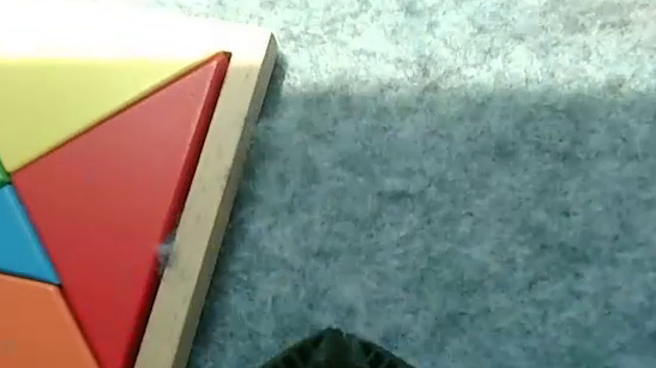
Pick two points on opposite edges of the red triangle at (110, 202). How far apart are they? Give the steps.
Actual size: about 4.8 cm
Endpoints: (15, 172), (175, 223)
Size in pixels = sqrt((175 - 15)^2 + (223 - 172)^2) = 168 px
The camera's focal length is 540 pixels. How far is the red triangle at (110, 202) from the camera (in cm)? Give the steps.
Distance = focal length * actual size / size in pixels = 540 * 4.8 / 168 = 15.4 cm
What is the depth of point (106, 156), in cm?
14.8
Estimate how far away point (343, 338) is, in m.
0.12
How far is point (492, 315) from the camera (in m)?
0.14
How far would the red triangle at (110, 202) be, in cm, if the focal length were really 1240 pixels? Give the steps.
Distance = focal length * actual size / size in pixels = 1240 * 4.8 / 168 = 35.4 cm
